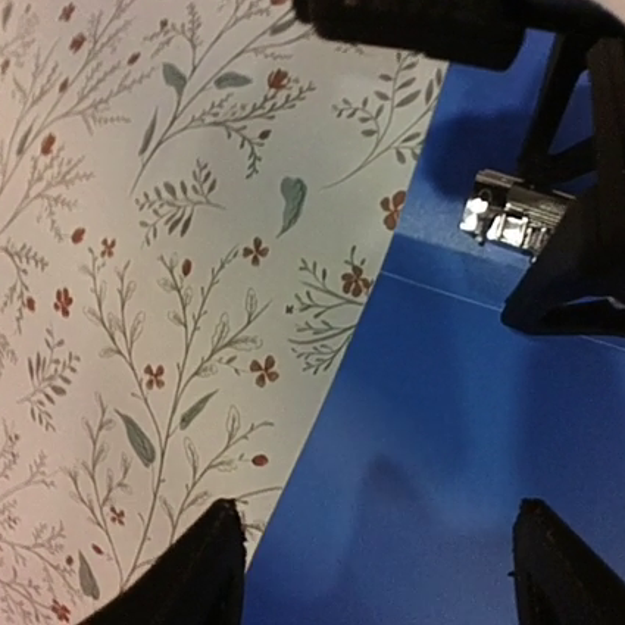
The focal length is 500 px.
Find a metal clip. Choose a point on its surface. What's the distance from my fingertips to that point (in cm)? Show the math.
Where the fingertips would meet: pixel (380, 528), depth ≈ 9.3 cm
Metal clip: pixel (508, 213), depth ≈ 19.6 cm
Ahead = object depth - fingertip depth = 19.6 - 9.3 = 10.3 cm
Right of the fingertips ≈ 5.2 cm
Down from the fingertips ≈ -7.5 cm
Straight-line distance = √(ahead² + right² + down²) = √(10.3² + 5.2² + (-7.5)²) = 13.8 cm
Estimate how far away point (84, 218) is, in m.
0.253
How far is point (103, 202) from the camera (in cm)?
25.1
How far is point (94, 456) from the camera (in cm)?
23.4
